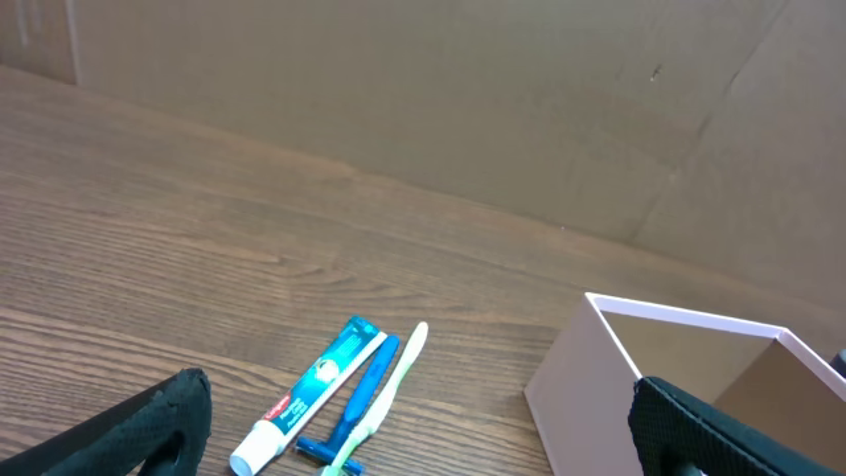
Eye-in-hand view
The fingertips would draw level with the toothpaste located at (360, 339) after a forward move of 7.1in.
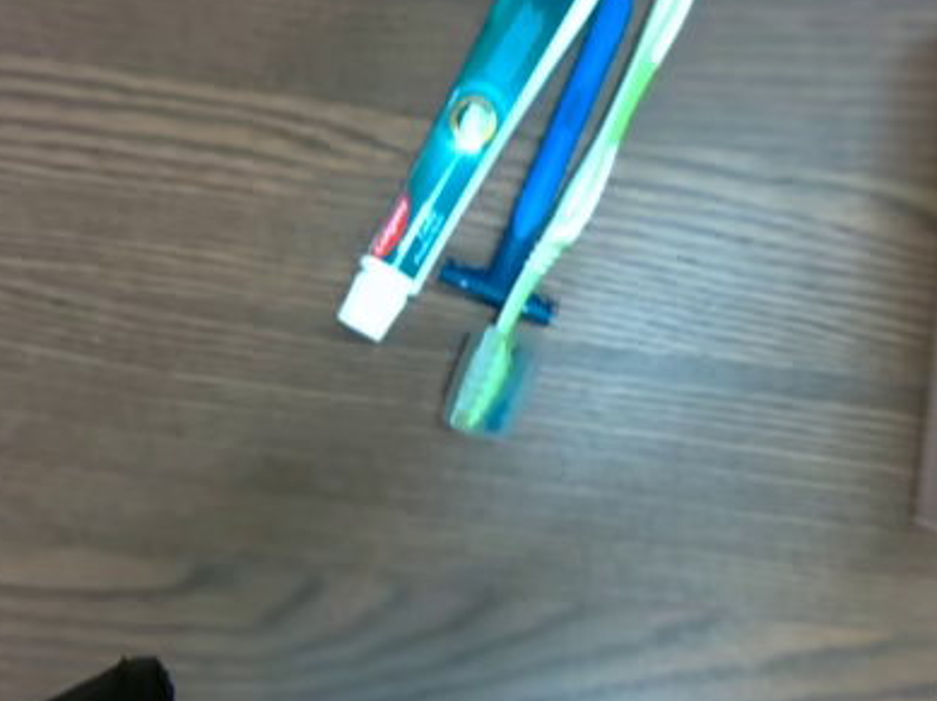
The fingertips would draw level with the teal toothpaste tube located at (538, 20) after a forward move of 8.5in.
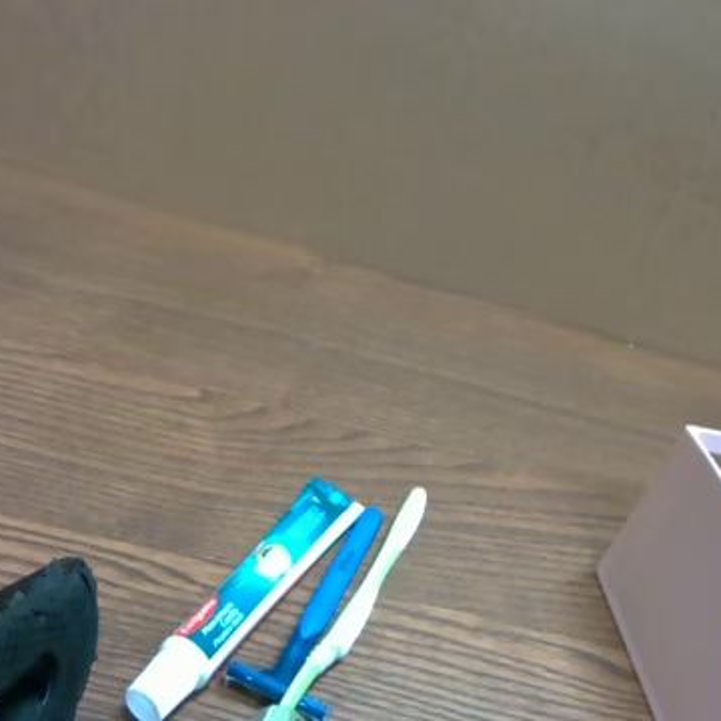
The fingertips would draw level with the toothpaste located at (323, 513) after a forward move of 7.2in.
